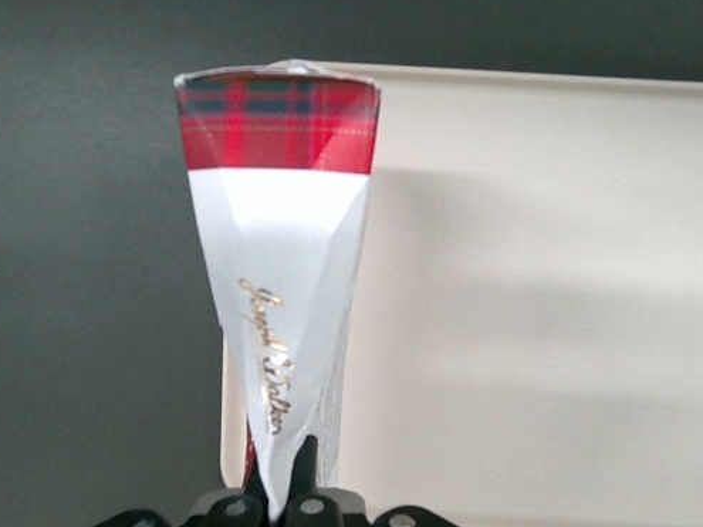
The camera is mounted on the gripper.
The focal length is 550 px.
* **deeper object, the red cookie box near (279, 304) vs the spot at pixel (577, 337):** The spot at pixel (577, 337)
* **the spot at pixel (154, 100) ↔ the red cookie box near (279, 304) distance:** 22.0 cm
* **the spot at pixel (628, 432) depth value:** 32.6 cm
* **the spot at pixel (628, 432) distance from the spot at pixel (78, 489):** 33.5 cm
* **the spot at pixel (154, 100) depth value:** 30.1 cm
